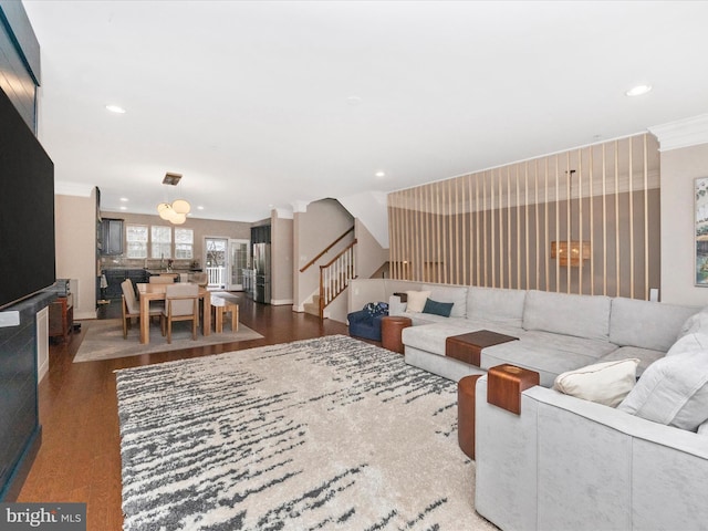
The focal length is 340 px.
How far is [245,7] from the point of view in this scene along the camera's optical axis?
1781 millimetres

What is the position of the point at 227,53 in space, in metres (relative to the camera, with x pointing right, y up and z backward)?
(-0.82, 1.37, -2.18)

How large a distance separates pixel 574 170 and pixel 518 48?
136 inches

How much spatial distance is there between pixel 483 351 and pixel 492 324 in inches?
47.9

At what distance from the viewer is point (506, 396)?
1.43m

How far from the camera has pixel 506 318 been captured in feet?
13.7

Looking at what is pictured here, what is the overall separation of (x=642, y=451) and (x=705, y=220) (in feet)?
10.8

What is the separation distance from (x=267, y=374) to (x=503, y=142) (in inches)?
144

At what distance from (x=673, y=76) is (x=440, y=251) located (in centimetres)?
373

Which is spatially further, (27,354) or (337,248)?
(337,248)

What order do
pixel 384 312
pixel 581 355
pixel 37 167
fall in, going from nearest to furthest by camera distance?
pixel 37 167
pixel 581 355
pixel 384 312

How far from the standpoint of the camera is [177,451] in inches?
83.0

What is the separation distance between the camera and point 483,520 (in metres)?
1.56

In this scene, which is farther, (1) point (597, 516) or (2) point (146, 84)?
(2) point (146, 84)

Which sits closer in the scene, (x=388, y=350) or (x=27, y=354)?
(x=27, y=354)

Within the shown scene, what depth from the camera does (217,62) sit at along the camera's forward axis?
7.48ft

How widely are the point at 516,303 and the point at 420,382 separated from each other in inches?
67.0

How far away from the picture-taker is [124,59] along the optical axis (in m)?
2.25

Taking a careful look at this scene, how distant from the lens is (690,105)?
9.52 ft

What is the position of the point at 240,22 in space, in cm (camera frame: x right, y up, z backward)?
(-64, 137, -190)

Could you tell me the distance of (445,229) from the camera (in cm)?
579

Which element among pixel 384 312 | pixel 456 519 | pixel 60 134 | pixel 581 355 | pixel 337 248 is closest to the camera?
pixel 456 519

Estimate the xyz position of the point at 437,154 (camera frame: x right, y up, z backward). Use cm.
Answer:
(107, 142, -433)
